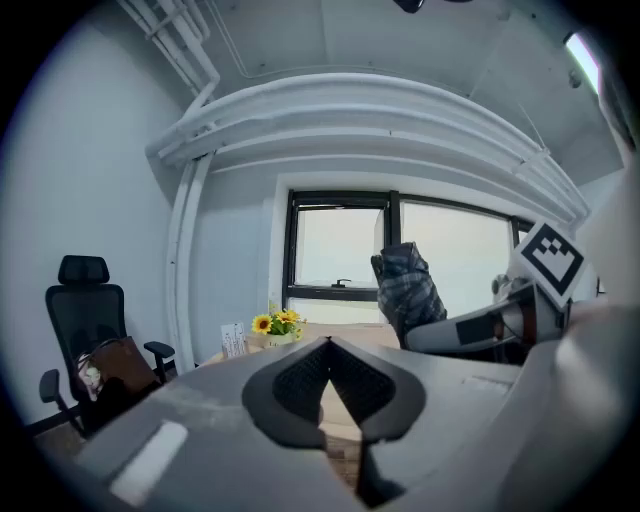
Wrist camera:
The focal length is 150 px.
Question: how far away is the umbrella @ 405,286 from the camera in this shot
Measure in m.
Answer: 0.148

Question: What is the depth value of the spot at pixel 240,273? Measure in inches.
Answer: 40.2

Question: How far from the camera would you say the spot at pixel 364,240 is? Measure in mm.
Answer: 1264

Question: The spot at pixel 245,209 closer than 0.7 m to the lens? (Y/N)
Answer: N

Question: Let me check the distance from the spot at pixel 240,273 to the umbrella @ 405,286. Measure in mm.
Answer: 1114

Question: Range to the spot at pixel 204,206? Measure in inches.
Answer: 44.5

